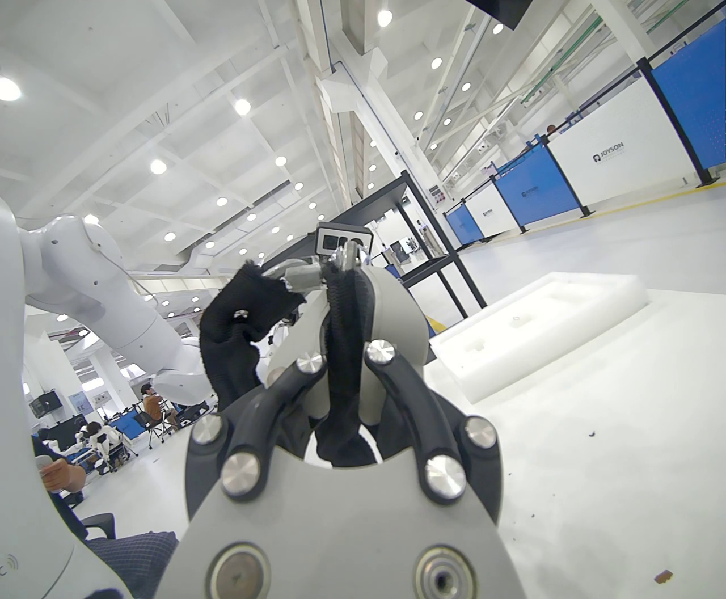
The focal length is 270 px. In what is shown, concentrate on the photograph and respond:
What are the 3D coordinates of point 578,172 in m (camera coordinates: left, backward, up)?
(-2.598, -2.850, 1.344)

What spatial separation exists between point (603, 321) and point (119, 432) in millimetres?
6172

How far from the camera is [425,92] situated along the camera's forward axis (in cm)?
544.8

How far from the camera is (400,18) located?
146.03 inches

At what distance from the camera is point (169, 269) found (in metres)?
6.609

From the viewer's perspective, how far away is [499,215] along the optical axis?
4442 mm

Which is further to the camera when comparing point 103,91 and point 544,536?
point 103,91

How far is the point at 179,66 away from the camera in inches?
118.04

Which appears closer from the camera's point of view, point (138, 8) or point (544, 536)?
point (544, 536)

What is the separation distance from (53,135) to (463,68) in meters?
5.953

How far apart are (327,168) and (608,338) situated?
7131 mm

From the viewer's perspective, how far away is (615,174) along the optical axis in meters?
2.499

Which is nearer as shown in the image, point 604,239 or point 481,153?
point 604,239

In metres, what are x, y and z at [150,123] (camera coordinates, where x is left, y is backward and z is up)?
(2.666, -3.520, 2.277)

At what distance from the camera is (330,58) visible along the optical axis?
392.7cm

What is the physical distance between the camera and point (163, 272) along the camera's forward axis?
21.125 ft

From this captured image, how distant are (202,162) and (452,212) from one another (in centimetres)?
489.5

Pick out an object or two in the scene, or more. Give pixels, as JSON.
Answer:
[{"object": "silver lock", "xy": [307, 276]}]
